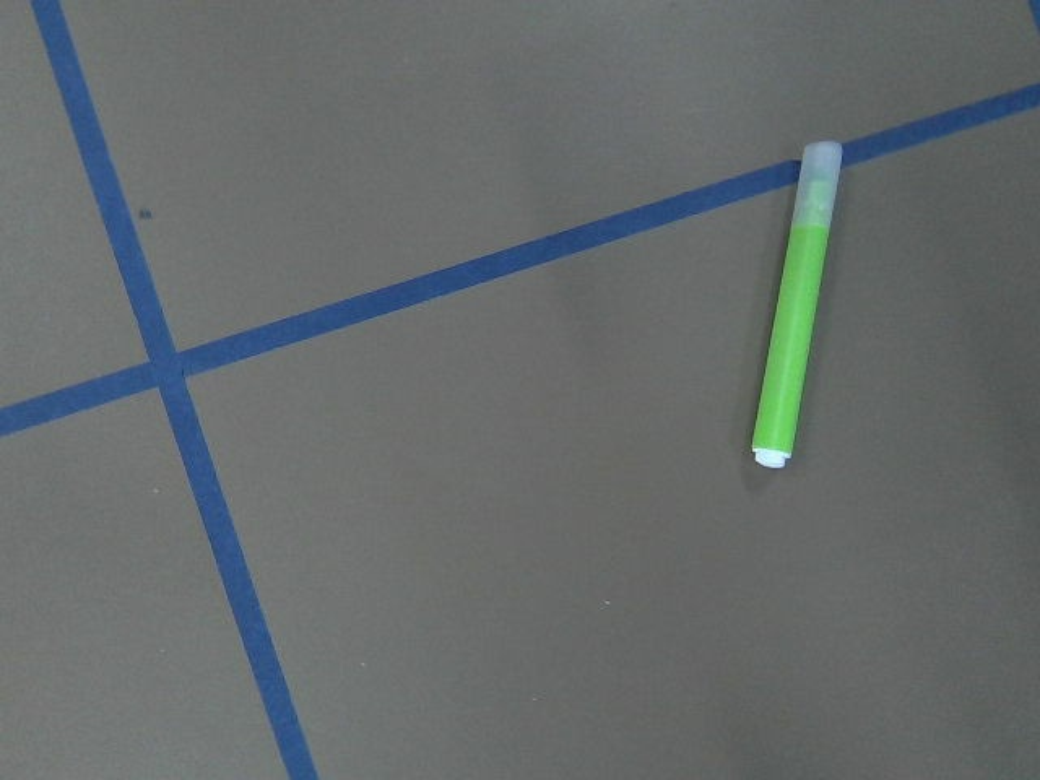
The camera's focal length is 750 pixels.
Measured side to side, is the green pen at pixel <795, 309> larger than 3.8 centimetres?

no

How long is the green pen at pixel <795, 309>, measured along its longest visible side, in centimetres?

about 13.6 centimetres

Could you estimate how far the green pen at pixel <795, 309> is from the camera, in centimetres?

about 30.7 centimetres

